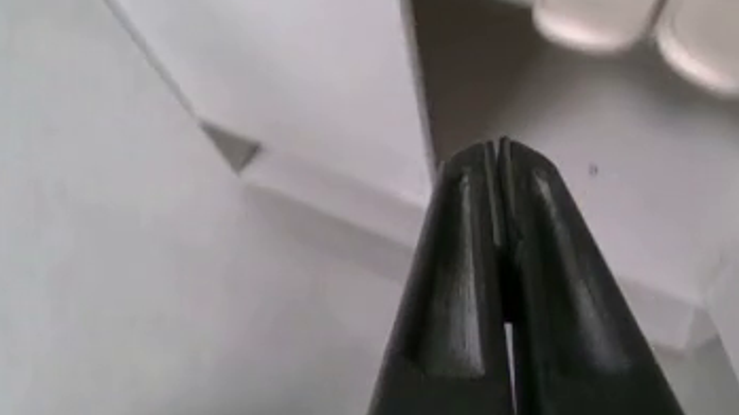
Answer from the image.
The estimated depth of the spot at pixel x=47, y=327 from the camera is 839 millimeters.
Straight-line distance, the spot at pixel x=449, y=117 to the floor near x=28, y=246: 542 millimeters.
Measured from the camera, the spot at pixel x=113, y=132 is 936 millimeters away.
Relative to the camera, the floor near x=28, y=246 is deeper than the spot at pixel x=367, y=367 by 147 millimeters.
